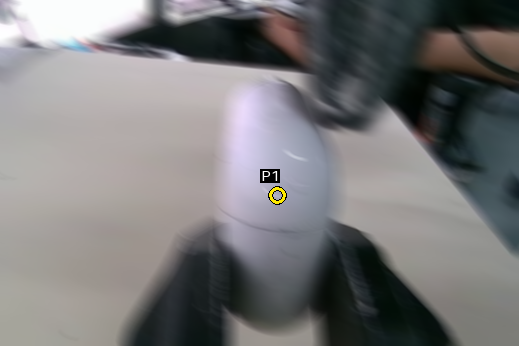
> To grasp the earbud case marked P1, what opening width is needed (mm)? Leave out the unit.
20
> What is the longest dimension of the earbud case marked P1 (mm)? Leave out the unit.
50
